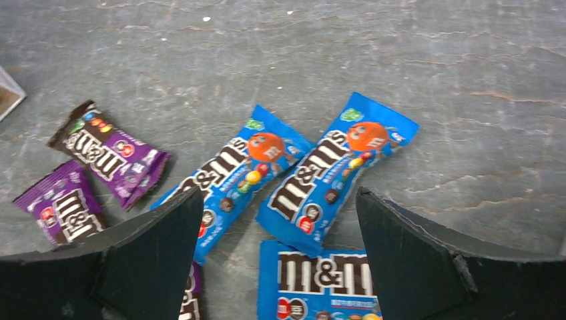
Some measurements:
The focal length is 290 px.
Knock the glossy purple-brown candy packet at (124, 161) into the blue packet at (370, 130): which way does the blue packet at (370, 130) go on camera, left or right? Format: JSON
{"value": "right"}
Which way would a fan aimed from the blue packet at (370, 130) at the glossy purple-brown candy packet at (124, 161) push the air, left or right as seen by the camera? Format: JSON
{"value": "left"}
